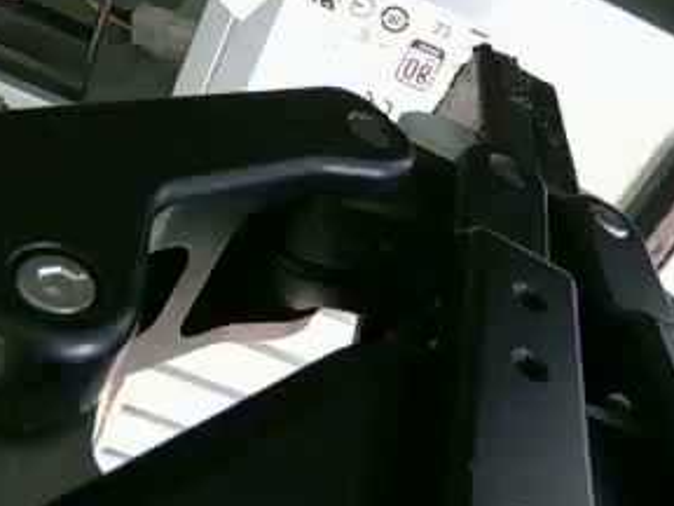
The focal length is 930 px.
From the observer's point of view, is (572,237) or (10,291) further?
(572,237)

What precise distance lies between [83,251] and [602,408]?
0.054 m

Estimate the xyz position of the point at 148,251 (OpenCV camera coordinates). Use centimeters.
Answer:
(-1.8, 0.0, 9.3)

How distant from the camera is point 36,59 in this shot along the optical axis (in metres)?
0.231

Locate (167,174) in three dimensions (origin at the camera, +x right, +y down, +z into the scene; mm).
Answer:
(-17, -8, 94)

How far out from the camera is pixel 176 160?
9.7cm

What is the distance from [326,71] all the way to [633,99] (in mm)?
74

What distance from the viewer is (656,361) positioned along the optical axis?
0.094 m

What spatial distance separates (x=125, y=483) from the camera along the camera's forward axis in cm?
7.0

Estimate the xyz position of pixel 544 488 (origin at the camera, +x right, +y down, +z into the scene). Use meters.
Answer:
(0.016, 0.018, 0.072)

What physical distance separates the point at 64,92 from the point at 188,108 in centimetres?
13.8

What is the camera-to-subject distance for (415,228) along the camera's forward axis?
0.379 ft

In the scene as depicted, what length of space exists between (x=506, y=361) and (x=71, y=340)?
37mm

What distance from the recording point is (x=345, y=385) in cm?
8.6

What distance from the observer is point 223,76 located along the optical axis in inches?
8.91

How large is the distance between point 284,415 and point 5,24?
17.9cm

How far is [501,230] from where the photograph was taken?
0.108 m

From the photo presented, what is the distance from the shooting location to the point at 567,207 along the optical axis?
124mm
